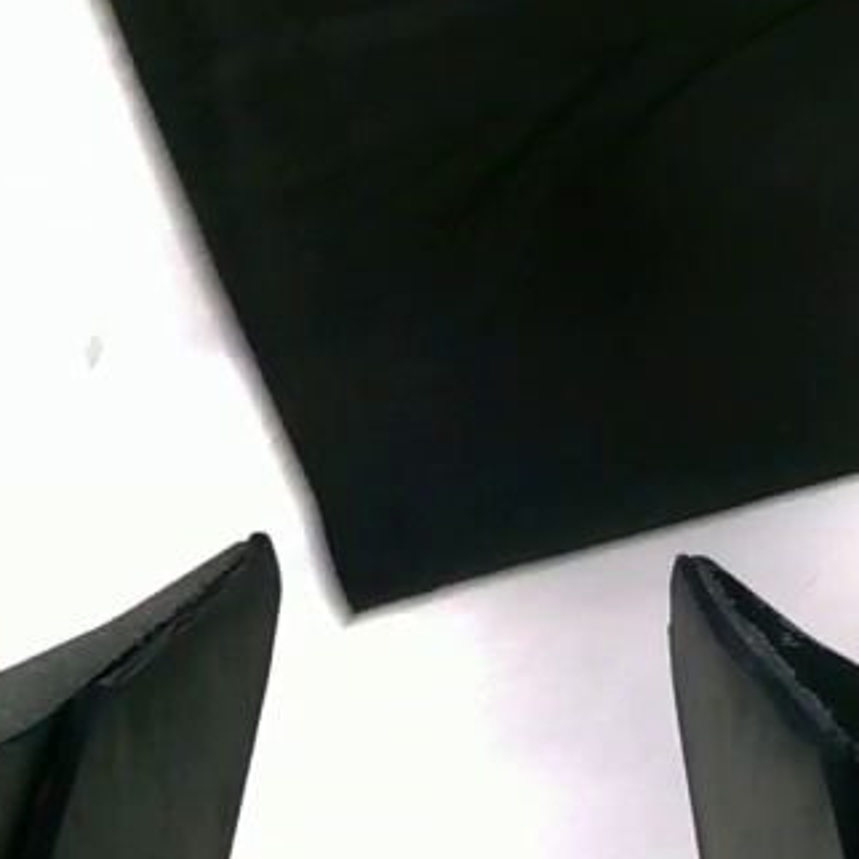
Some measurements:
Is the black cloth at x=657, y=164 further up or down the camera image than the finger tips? In the camera image, the black cloth at x=657, y=164 appears further up.
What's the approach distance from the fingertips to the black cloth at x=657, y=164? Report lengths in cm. The black cloth at x=657, y=164 is 8.5 centimetres ahead.
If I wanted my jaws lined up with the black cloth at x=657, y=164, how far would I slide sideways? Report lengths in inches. Roughly 1.2 inches right for the black cloth at x=657, y=164.
